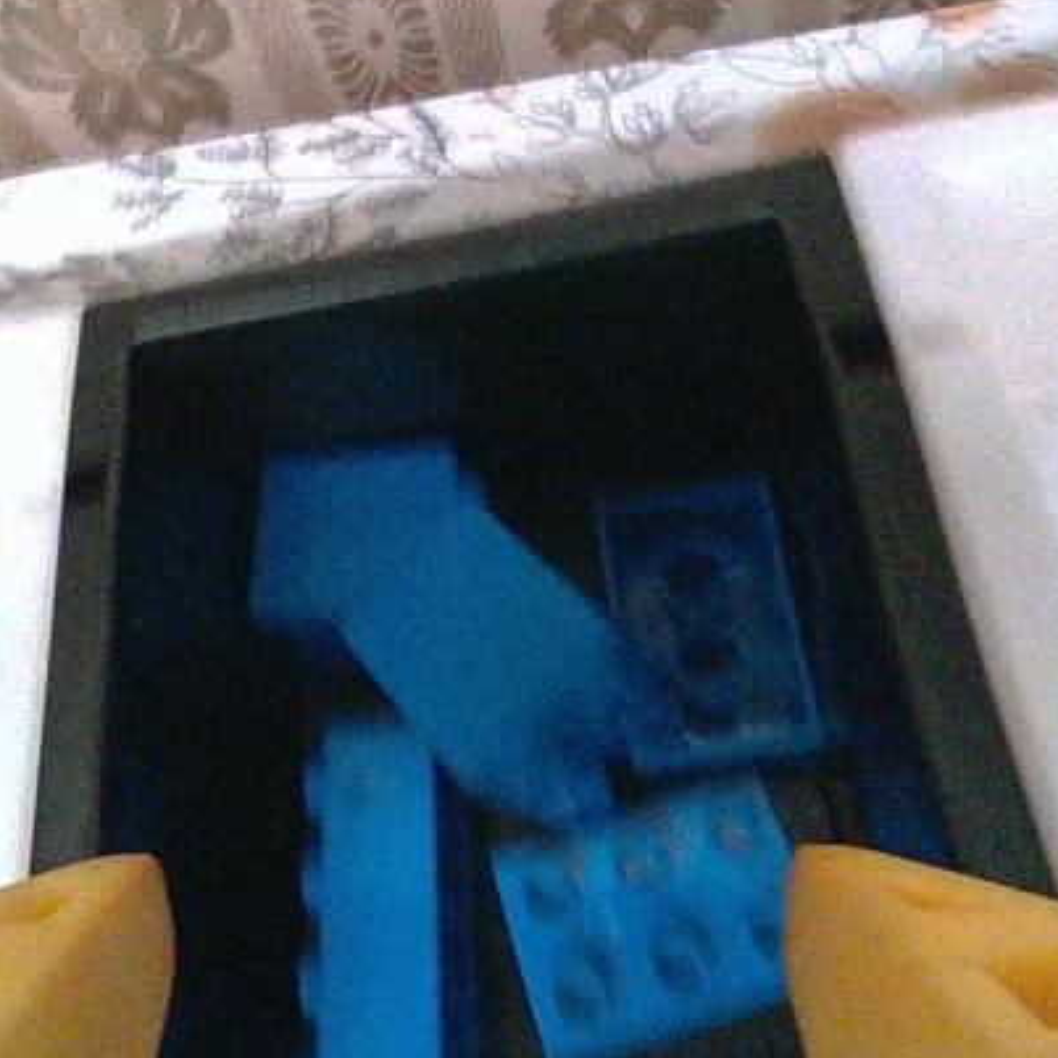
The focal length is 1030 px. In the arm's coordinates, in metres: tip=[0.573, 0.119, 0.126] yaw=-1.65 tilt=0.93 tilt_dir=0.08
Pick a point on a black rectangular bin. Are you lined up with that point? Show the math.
Black rectangular bin: at (688, 330)
Spot straight below the gripper: (582, 961)
Offset right in the image ≈ 0.027 m
Offset up in the image ≈ 0.089 m
Image right, in the arm's axes = (cos(yaw), sin(yaw)) = (cos(-1.65), sin(-1.65)) = (-0.079, -0.997)
Image up, in the arm's axes = (-sin(yaw), cos(yaw)) = (0.997, -0.079)
Move = offset right × image right + offset up × image up = 0.027 × (-0.079, -0.997) + 0.089 × (0.997, -0.079) = (0.087, -0.034) m
Target = tip + move = (0.573, 0.119) + (0.087, -0.034) = (0.660, 0.085) m
Length of the move = √(0.087² + (-0.034)²) = 0.093 m
Lined up (within 0.02 m)? 0.093 ≥ 0.02, so no
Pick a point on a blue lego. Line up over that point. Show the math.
Blue lego: at (525, 690)
Spot straight below the gripper: (582, 961)
Offset right in the image ≈ -0.005 m
Offset up in the image ≈ 0.039 m
Image right, in the arm's axes = (cos(yaw), sin(yaw)) = (cos(-1.65), sin(-1.65)) = (-0.079, -0.997)
Image up, in the arm's axes = (-sin(yaw), cos(yaw)) = (0.997, -0.079)
Move = offset right × image right + offset up × image up = -0.005 × (-0.079, -0.997) + 0.039 × (0.997, -0.079) = (0.039, 0.002) m
Target = tip + move = (0.573, 0.119) + (0.039, 0.002) = (0.612, 0.121) m
Length of the move = √(0.039² + 0.002²) = 0.039 m
Lined up before moving (within 0.02 m)? 0.039 ≥ 0.02, so no
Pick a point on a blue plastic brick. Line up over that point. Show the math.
Blue plastic brick: at (648, 922)
Spot straight below the gripper: (582, 961)
Offset right in the image ≈ 0.011 m
Offset up in the image ≈ 0.006 m
Image right, in the arm's axes = (cos(yaw), sin(yaw)) = (cos(-1.65), sin(-1.65)) = (-0.079, -0.997)
Image up, in the arm's axes = (-sin(yaw), cos(yaw)) = (0.997, -0.079)
Move = offset right × image right + offset up × image up = 0.011 × (-0.079, -0.997) + 0.006 × (0.997, -0.079) = (0.005, -0.011) m
Target = tip + move = (0.573, 0.119) + (0.005, -0.011) = (0.578, 0.108) m
Length of the move = √(0.005² + (-0.011)²) = 0.012 m
Lined up before moving (within 0.02 m)? 0.012 < 0.02, so yes
